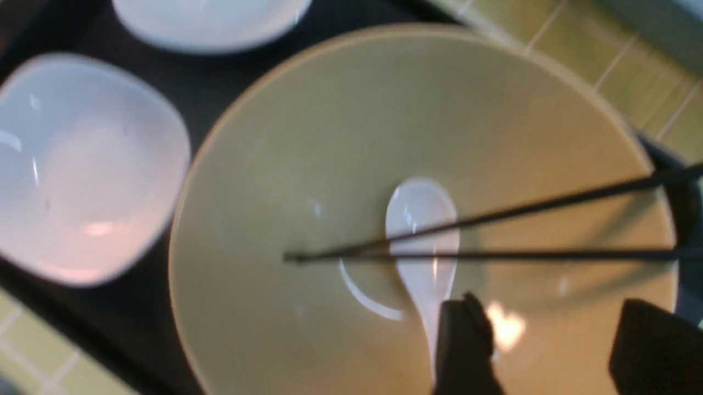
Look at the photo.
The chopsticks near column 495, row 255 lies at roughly 25.7 cm from the camera.
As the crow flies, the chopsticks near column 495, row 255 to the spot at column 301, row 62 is 13.6 cm.
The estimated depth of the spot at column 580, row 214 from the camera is 23.5 cm.
